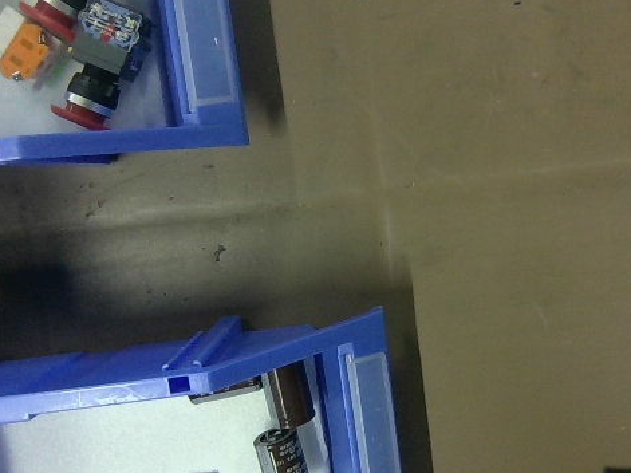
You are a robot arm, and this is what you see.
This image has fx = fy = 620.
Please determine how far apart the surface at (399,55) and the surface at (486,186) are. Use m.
0.110 meters
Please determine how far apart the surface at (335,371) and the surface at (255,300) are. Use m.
0.090 meters
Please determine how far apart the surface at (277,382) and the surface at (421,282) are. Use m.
0.126 meters
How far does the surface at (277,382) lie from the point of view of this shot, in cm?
40.0 centimeters
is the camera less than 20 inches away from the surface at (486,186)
yes
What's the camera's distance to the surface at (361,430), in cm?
38.4 centimeters
